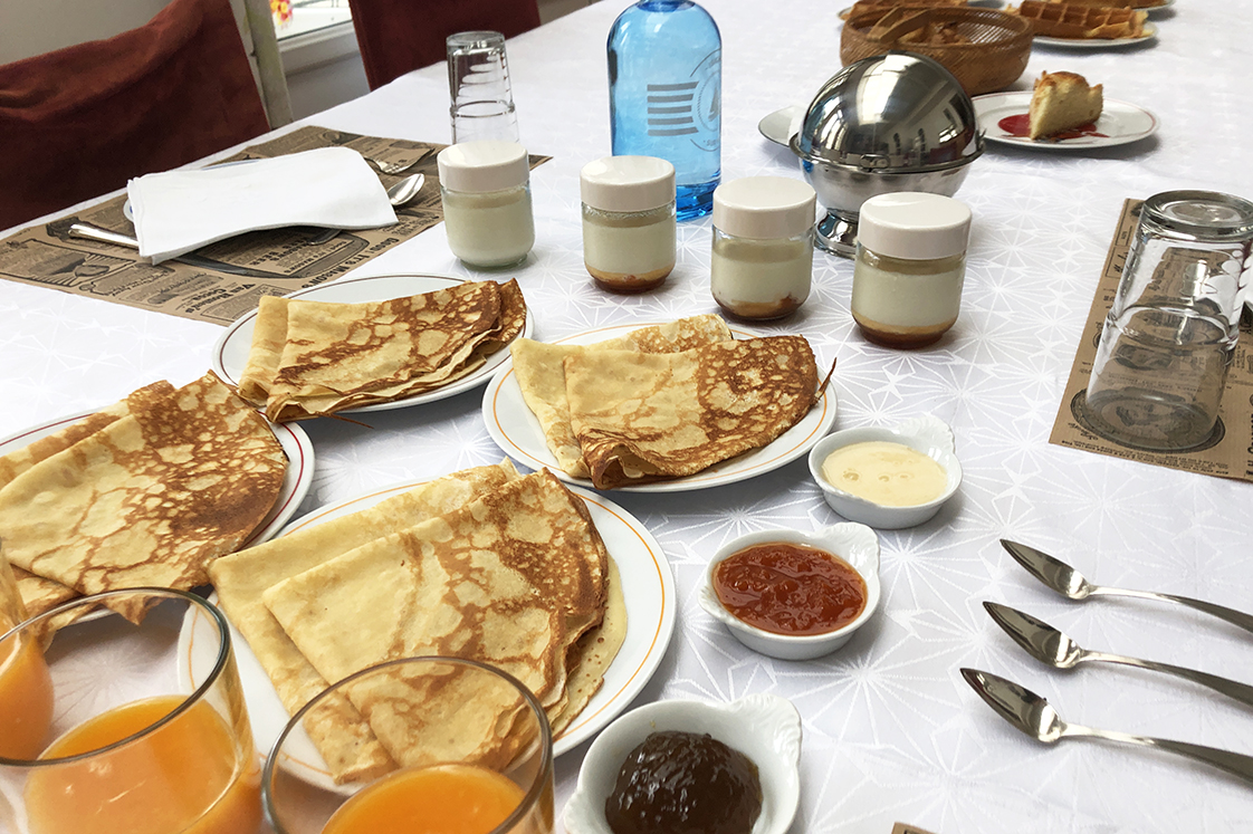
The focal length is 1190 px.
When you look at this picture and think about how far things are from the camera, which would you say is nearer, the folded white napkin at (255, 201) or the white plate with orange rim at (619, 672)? white plate with orange rim
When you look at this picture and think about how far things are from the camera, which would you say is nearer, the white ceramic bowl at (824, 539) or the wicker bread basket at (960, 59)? white ceramic bowl
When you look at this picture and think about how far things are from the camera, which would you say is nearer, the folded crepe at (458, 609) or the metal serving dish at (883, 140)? folded crepe
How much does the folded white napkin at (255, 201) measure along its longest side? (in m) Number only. 0.204
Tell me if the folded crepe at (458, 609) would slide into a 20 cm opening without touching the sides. Yes
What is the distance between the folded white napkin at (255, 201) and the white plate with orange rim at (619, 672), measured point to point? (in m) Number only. 0.612
